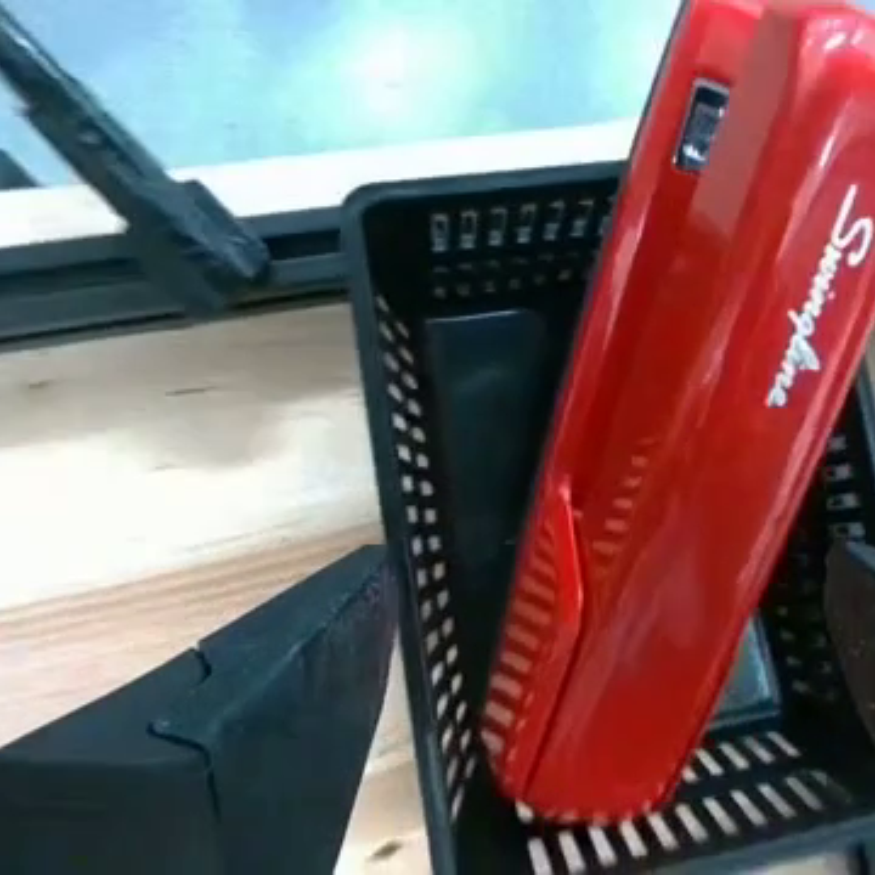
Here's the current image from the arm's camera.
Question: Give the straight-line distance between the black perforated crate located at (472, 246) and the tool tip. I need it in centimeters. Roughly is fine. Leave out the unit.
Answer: 11

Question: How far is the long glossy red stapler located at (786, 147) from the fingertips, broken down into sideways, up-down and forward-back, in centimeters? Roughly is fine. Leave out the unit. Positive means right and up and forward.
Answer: (3, 6, 3)

